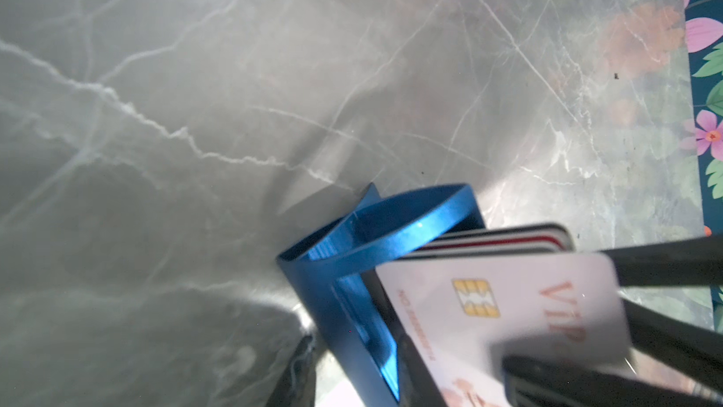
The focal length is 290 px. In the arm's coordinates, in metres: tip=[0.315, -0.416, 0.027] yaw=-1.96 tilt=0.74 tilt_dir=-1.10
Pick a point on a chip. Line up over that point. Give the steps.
Chip: at (474, 298)
Spot straight below the gripper: (363, 348)
Gap right in the picture ≈ 0.014 m
Gap up in the picture ≈ 0.021 m
Picture right, in the arm's axes = (cos(yaw), sin(yaw)) = (cos(-1.96), sin(-1.96)) = (-0.379, -0.925)
Picture up, in the arm's axes = (-sin(yaw), cos(yaw)) = (0.925, -0.379)
Move = gap right · picture right + gap up · picture up = 0.014 · (-0.379, -0.925) + 0.021 · (0.925, -0.379) = (0.014, -0.021) m
Target = tip + move = (0.315, -0.416) + (0.014, -0.021) = (0.329, -0.437) m
Length of the move = √(0.014² + (-0.021)²) = 0.025 m
Lined up before the move (within 0.02 m)? 0.025 ≥ 0.02, so no
